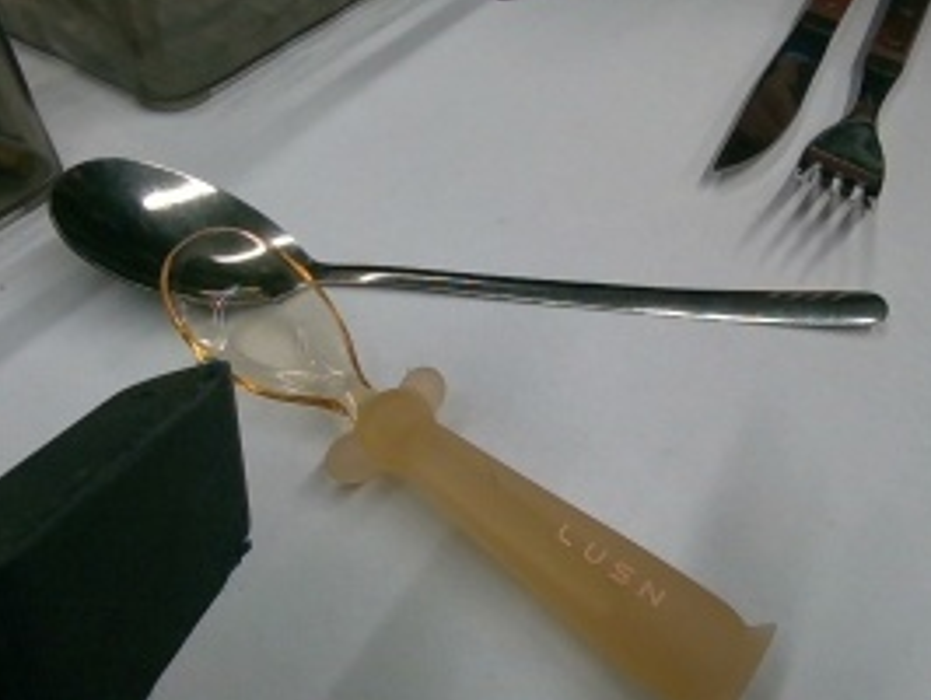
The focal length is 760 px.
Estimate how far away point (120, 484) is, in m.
0.061
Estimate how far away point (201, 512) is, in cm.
7.3
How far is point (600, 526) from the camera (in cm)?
12.7
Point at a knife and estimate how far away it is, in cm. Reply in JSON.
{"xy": [775, 99], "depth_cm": 23.8}
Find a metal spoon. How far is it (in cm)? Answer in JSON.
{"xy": [131, 208], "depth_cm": 15.2}
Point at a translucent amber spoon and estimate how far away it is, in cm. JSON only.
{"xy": [656, 624], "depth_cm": 11.5}
